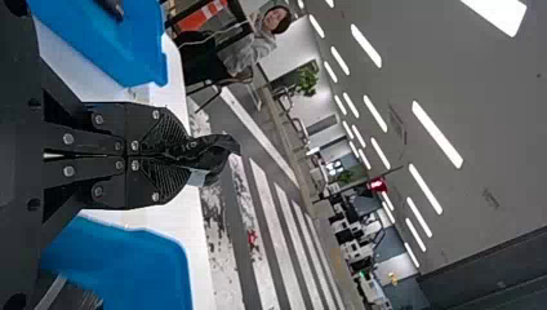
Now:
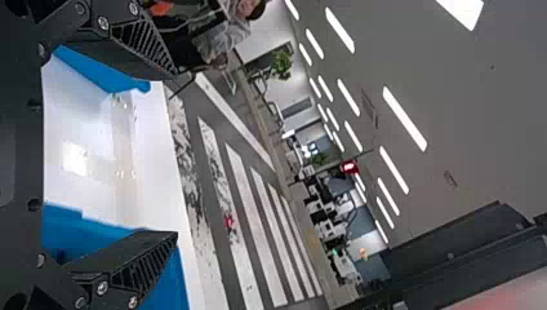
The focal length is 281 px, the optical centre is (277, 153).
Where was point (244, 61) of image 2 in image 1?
[269, 79]
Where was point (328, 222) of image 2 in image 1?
[354, 243]
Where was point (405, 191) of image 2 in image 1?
[438, 211]
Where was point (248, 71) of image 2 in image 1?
[273, 88]
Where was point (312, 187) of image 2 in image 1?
[338, 206]
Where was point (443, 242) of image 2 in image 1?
[491, 267]
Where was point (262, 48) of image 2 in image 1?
[287, 66]
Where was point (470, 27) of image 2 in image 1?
[511, 34]
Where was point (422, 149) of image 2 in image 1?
[457, 165]
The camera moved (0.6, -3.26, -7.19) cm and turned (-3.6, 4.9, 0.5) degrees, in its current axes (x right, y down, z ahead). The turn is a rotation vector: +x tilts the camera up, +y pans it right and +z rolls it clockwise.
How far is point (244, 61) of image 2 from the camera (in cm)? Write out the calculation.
Same point in image 1: (269, 79)
Lens distortion: small
With the camera's turn undone = (269, 79) rotated by (3.6, -4.9, -0.5) degrees = (244, 59)
Parallax in y = 59 - 61 = -2 px, too small to triangulate
Estimated depth ≈ 884.4 cm
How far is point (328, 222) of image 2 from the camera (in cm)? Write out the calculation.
Same point in image 1: (354, 243)
Lens distortion: small
With the camera's turn undone = (354, 243) rotated by (3.6, -4.9, -0.5) degrees = (328, 222)
Parallax in x = 328 - 328 = 0 px, too small to triangulate
Estimated depth ≈ 942.0 cm
